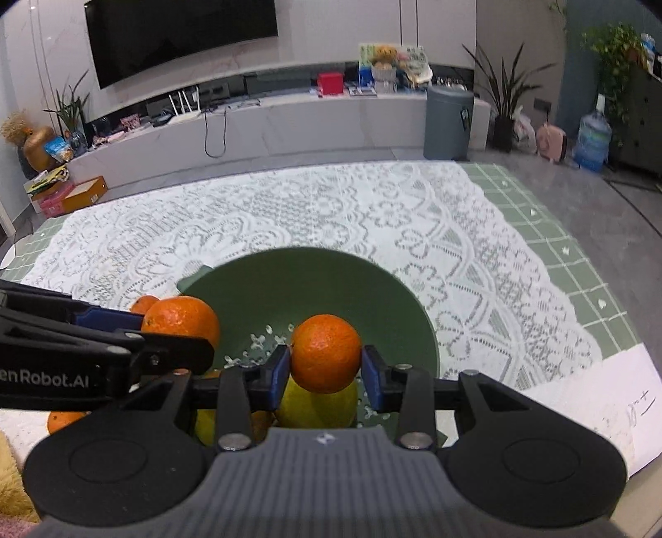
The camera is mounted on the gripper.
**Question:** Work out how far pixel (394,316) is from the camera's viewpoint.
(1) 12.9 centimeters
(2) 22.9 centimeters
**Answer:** 2

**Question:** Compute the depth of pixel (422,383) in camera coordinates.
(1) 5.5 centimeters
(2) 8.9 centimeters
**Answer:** 2

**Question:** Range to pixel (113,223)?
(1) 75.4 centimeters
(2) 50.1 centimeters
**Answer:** 2

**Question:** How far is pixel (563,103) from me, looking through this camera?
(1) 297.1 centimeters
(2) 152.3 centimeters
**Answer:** 2

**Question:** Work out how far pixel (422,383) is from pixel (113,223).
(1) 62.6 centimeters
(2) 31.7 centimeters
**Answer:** 1

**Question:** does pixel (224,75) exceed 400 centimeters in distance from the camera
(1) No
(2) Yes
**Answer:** 1

